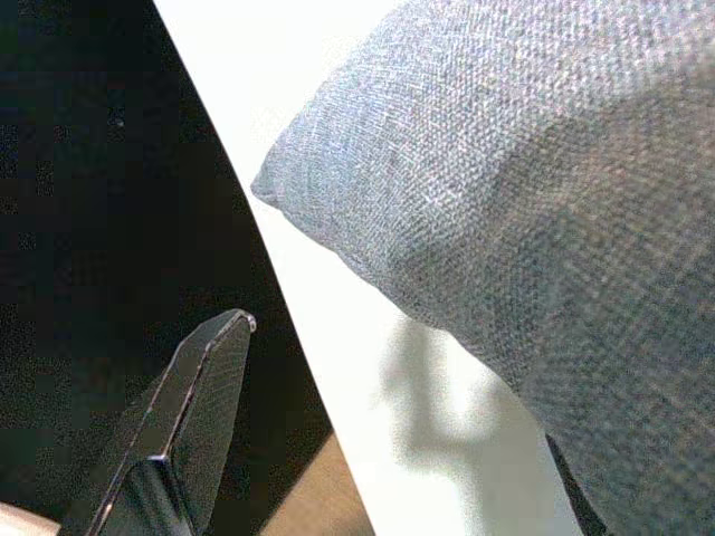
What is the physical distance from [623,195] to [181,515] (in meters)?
0.082

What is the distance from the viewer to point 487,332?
7.7 centimetres

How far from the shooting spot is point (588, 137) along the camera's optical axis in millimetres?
66

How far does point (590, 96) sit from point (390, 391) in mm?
150

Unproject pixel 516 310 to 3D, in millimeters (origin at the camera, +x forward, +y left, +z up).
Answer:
(72, -25, -7)

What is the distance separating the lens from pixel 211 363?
0.086 metres

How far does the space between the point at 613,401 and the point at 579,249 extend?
2.1cm

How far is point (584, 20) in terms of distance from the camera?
70 mm

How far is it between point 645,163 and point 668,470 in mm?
39

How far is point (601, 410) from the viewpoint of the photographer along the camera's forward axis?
61 millimetres

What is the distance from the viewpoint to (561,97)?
0.228 ft

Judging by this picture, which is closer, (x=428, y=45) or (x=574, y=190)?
(x=574, y=190)

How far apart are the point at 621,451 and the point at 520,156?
45mm

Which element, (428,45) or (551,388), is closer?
(551,388)

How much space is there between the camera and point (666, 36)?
62 millimetres

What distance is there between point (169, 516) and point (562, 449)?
0.208 feet

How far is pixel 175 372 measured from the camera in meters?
0.083

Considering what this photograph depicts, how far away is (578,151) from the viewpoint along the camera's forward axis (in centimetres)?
6.7

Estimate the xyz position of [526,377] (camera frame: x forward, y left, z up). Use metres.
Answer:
(0.072, -0.026, -0.018)

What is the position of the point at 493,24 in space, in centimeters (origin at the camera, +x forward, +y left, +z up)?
(8.1, -2.4, 4.3)
